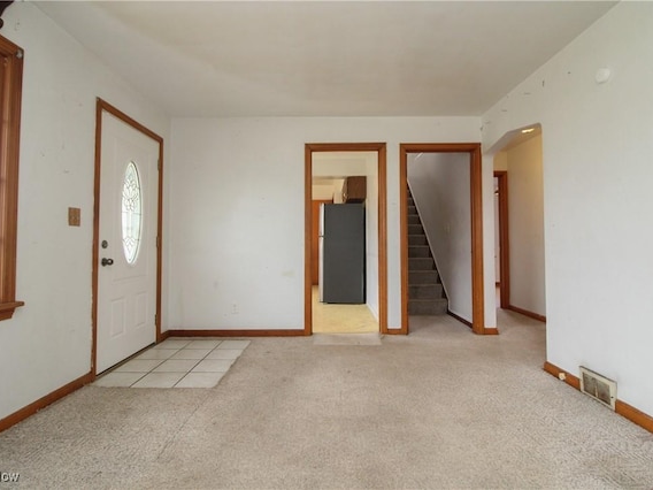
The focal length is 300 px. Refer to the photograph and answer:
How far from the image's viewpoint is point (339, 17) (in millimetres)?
1822

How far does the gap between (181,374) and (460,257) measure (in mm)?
3362

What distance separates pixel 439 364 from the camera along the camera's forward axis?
97.6 inches

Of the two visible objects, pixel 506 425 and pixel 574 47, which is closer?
pixel 506 425

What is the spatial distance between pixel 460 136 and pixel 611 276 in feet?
6.88

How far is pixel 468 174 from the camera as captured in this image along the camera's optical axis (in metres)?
3.66

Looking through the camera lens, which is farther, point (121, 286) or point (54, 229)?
point (121, 286)

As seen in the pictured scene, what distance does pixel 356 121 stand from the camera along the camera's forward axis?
3.35 m

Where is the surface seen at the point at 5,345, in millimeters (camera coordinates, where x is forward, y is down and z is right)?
(1563, 524, -1674)

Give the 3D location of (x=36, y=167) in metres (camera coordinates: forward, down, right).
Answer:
(1.76, -0.45, -1.70)

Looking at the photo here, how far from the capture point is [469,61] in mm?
2304

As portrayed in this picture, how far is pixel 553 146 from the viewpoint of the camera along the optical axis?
7.42 feet

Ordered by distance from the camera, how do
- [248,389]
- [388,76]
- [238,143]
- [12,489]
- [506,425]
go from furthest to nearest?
[238,143] → [388,76] → [248,389] → [506,425] → [12,489]

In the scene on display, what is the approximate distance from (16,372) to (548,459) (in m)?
2.69

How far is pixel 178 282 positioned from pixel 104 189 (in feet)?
4.23

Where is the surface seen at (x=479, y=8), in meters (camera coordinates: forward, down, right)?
(1.76, -1.36, 0.88)

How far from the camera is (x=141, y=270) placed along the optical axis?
110 inches

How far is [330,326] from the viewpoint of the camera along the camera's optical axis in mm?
3776

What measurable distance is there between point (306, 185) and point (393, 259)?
4.09 feet

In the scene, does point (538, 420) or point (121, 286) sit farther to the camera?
point (121, 286)

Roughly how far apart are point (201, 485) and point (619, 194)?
256 cm

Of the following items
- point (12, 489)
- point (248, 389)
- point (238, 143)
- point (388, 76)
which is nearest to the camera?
point (12, 489)

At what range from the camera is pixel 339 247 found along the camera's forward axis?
524 centimetres
